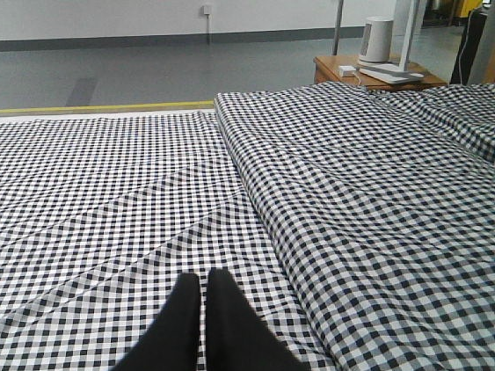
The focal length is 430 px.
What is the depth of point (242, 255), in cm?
82.6
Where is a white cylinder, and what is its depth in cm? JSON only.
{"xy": [376, 41], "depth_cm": 189.8}
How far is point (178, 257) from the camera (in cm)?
83.1
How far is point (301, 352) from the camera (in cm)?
62.5
